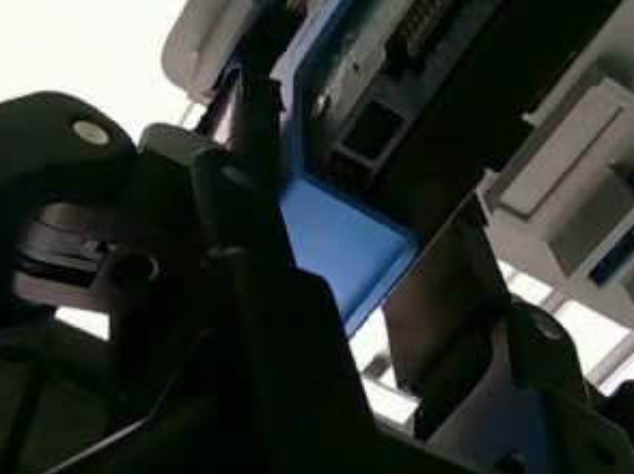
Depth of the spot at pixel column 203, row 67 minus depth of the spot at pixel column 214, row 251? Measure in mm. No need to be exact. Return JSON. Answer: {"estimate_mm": 162}
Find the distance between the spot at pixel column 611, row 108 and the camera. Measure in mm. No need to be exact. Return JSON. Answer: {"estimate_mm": 268}
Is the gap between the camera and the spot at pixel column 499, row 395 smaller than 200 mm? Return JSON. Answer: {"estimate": true}
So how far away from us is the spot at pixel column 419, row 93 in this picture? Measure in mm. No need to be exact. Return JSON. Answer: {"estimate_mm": 115}
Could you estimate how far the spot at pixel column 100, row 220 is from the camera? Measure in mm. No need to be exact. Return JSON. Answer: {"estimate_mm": 104}
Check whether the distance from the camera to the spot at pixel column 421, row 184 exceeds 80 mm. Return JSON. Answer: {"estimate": true}
